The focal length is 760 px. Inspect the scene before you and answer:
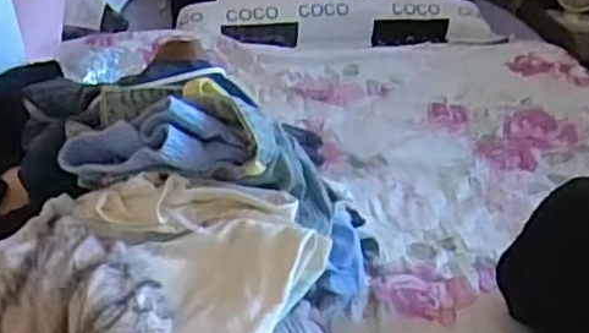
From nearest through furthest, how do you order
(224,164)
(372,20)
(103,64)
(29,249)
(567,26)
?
(29,249)
(224,164)
(103,64)
(372,20)
(567,26)

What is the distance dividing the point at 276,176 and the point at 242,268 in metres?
0.108

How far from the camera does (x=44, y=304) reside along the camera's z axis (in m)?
0.557

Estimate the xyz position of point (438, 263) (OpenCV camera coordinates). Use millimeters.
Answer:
(165, 112, 883)

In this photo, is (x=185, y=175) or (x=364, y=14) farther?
(x=364, y=14)

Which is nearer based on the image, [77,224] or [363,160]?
[77,224]

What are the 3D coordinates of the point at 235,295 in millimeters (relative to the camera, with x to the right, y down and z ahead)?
(-47, 101, 594)

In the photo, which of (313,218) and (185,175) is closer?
(185,175)

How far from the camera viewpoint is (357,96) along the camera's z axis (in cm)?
125.4

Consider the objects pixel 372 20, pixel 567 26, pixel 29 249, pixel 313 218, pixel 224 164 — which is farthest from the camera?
pixel 567 26

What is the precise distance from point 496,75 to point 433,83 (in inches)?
5.06

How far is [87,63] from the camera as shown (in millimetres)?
1038

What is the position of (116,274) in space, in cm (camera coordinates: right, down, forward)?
(-13.6, 8.3, 57.4)

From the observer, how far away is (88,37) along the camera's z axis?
1.305 m

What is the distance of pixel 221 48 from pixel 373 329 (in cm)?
70.0

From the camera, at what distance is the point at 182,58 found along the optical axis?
2.314ft

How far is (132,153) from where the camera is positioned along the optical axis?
2.115 feet

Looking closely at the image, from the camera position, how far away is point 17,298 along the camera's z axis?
1.855 ft

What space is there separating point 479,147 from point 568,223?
1.537 feet

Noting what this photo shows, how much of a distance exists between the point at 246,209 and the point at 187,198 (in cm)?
5.6

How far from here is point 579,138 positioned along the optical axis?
46.96 inches

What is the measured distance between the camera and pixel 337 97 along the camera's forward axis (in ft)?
4.084

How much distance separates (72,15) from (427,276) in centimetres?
80.8
